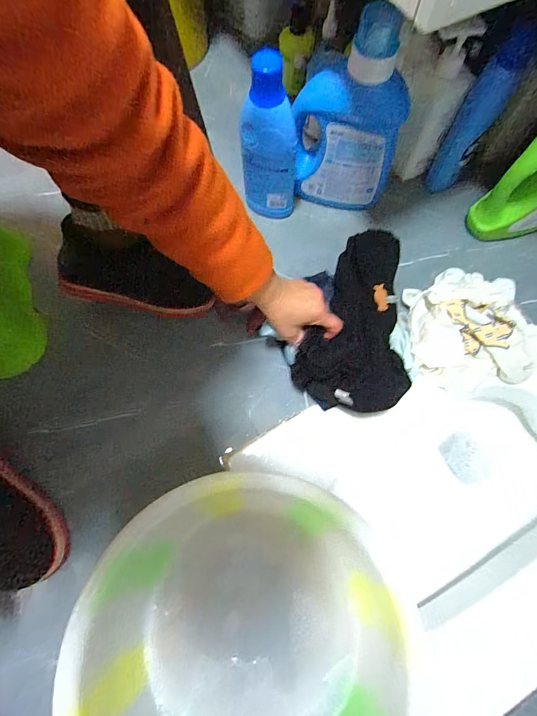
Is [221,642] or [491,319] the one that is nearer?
[221,642]

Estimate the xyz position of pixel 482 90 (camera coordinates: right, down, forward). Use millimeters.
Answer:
(320, -401, 499)

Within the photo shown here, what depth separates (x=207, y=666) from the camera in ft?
1.378

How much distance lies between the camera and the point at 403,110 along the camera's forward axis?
45.2 cm

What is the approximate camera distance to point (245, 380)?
0.548 m

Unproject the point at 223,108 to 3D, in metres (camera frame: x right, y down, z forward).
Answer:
(-0.099, -0.548, 0.746)

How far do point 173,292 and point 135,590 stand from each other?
40.1cm

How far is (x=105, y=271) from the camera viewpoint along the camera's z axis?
517mm

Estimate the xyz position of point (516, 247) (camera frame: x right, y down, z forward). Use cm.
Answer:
(44.4, -19.7, 59.7)

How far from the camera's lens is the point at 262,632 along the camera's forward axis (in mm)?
433

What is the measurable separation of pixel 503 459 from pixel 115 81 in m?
0.852

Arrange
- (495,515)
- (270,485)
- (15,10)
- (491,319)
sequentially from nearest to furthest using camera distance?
(15,10), (270,485), (491,319), (495,515)

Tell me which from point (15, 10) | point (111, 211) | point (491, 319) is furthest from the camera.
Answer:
point (491, 319)

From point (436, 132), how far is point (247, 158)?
13.09 inches

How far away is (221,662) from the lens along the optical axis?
421 millimetres

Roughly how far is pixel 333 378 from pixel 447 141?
460 millimetres

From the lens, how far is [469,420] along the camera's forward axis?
2.242 ft

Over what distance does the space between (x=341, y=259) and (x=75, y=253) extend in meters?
0.407

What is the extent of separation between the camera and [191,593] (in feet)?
1.472

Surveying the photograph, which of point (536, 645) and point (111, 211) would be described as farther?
point (536, 645)

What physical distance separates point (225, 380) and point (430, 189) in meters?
0.519

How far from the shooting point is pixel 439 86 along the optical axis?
0.520 metres

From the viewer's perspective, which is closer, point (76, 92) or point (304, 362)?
point (76, 92)
